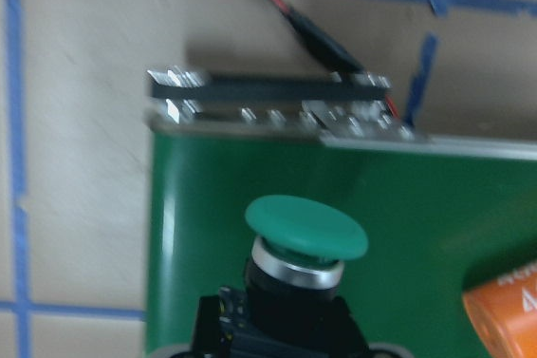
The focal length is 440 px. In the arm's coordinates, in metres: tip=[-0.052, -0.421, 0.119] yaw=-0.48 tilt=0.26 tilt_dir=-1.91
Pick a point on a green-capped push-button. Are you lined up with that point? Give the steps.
Green-capped push-button: at (302, 225)
Going straight down, the gripper lands at: (246, 176)
Error right in the picture ≈ 0.009 m
Error up in the picture ≈ 0.043 m (as if seen from straight overhead; perspective puts the point's pixel below the landing spot)
Picture right, in the arm's axes = (cos(yaw), sin(yaw)) = (cos(-0.48), sin(-0.48)) = (0.887, -0.462)
Picture up, in the arm's axes = (-sin(yaw), cos(yaw)) = (0.462, 0.887)
Move = error right × picture right + error up × picture up = 0.009 × (0.887, -0.462) + 0.043 × (0.462, 0.887) = (0.028, 0.034) m
Goal = tip + move = (-0.052, -0.421) + (0.028, 0.034) = (-0.024, -0.387) m
Distance to move = √(0.028² + 0.034²) = 0.044 m
Lined up (within 0.02 m)? 0.044 ≥ 0.02, so no
